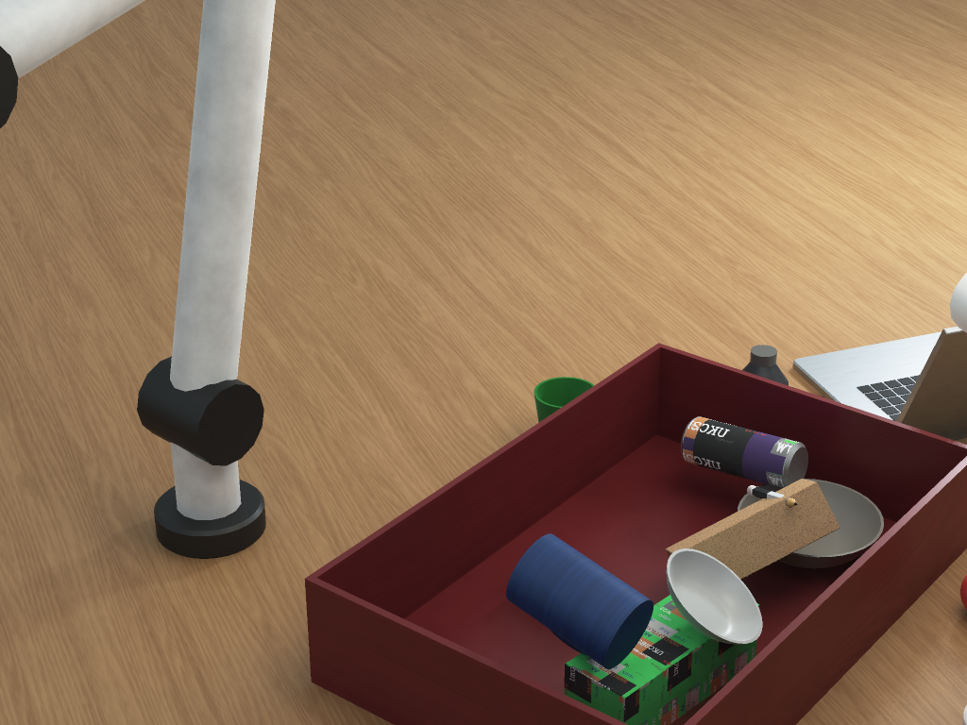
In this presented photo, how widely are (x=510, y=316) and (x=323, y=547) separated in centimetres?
58.9

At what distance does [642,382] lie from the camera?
2087 millimetres

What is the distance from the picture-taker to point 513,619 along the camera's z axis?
1828mm

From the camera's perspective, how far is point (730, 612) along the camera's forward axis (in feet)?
5.616

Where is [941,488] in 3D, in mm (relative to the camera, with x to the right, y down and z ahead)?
(459, 126, 1822)

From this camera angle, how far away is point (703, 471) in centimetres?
207.7

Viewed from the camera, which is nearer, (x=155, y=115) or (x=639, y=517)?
(x=639, y=517)

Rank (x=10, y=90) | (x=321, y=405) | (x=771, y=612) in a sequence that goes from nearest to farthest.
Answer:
(x=10, y=90), (x=771, y=612), (x=321, y=405)

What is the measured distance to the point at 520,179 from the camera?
2.864 meters

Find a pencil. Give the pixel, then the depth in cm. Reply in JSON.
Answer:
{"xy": [769, 495], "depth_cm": 185.0}

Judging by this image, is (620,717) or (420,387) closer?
(620,717)

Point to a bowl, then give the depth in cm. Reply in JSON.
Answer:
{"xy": [712, 598], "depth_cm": 171.5}

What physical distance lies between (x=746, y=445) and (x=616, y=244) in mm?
737

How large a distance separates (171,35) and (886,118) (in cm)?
137.9

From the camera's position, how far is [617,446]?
81.98 inches

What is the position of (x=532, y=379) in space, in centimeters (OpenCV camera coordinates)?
(6.1, 2.1, 228.2)

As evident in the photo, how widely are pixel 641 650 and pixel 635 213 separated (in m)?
1.185

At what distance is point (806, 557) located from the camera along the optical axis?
1855 mm

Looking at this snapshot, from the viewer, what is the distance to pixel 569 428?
6.510ft
